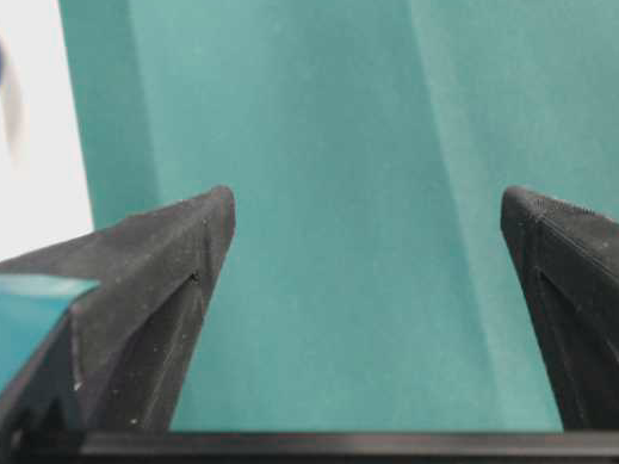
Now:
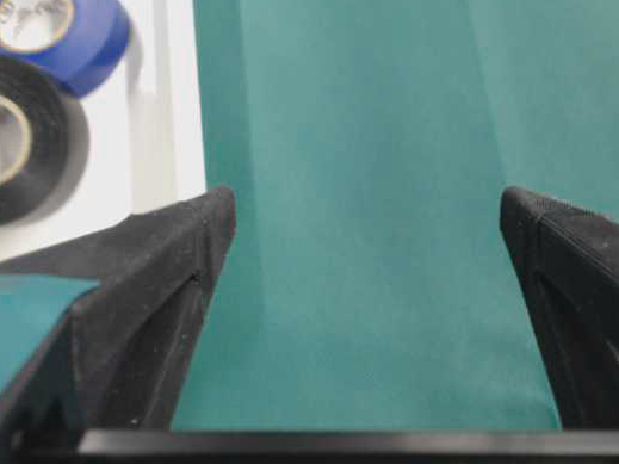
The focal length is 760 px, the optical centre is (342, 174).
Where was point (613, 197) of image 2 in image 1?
hidden
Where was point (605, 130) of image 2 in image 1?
[572, 156]
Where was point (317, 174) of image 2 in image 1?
[241, 231]
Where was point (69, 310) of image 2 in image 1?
on the gripper
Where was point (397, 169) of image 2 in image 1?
[333, 219]
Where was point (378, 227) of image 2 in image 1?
[315, 292]
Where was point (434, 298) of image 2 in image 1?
[383, 375]
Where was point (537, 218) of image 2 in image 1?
on the gripper
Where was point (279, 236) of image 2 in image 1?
hidden
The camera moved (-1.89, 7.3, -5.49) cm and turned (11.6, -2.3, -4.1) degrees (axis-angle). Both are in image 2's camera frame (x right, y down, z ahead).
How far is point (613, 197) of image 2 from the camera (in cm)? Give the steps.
Same point in image 1: hidden, so can't triangulate
Estimated depth ≈ 30.9 cm
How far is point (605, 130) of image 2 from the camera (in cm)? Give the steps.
Same point in image 1: (572, 156)
Lens distortion: small
Without the rotation = (572, 156) rotated by (-11.6, 2.3, 4.1) degrees = (605, 330)
Disparity in y = 330 − 130 = 200 px
Pixels from centre = 330 − 174 = 156 px
Depth = (focal length × move down − pixels from centre × move ahead) / disparity = (760 × 7.3 − 156 × (-5.49)) / 200 = (5548 − (-856.44)) / 200 = 6404.44 / 200 = 32.0 cm
